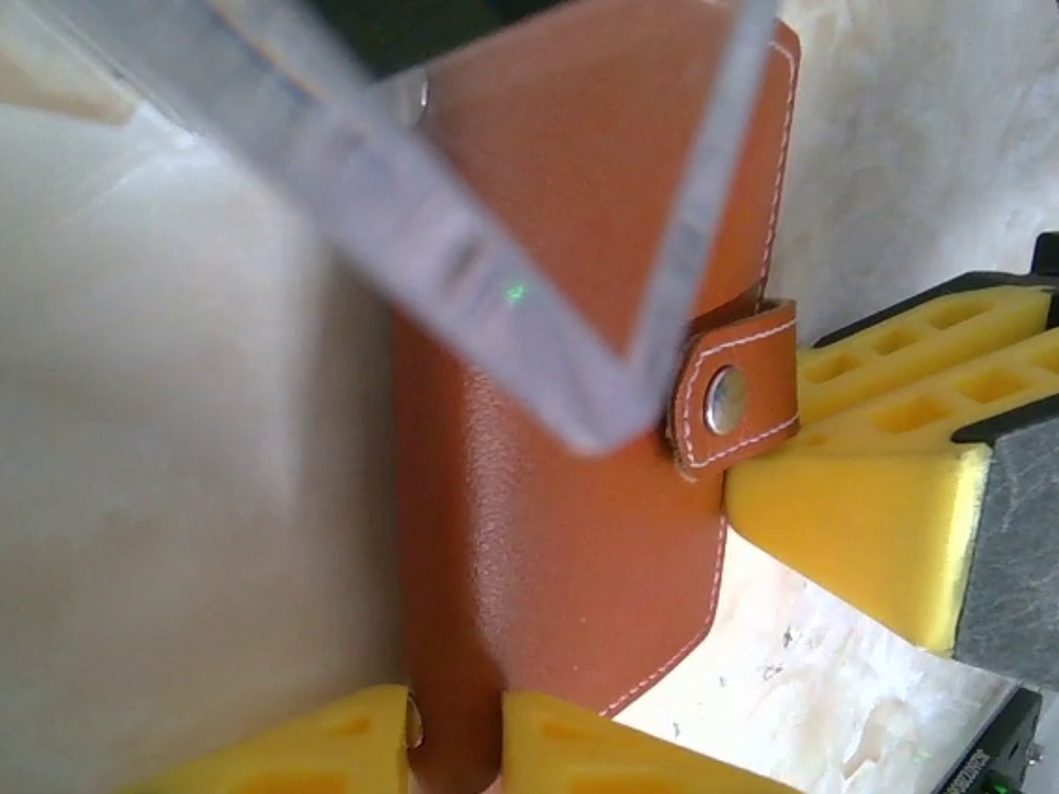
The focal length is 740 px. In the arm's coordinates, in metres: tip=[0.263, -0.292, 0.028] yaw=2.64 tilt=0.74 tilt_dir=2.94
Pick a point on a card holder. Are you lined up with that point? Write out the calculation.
Card holder: at (560, 541)
Going straight down, the gripper lands at: (458, 719)
Offset right in the image: about 0.018 m
Offset up in the image: about 0.020 m
Image right, in the arm's axes = (cos(yaw), sin(yaw)) = (cos(2.64), sin(2.64)) = (-0.877, 0.481)
Image up, in the arm's axes = (-sin(yaw), cos(yaw)) = (-0.481, -0.877)
Move = offset right * image right + offset up * image up = 0.018 * (-0.877, 0.481) + 0.020 * (-0.481, -0.877) = (-0.025, -0.009) m
Goal = tip + move = (0.263, -0.292) + (-0.025, -0.009) = (0.238, -0.301) m
Distance to move = sqrt((-0.025)^2 + (-0.009)^2) = 0.027 m
Lined up (within 0.02 m)? 0.027 >= 0.02, so no
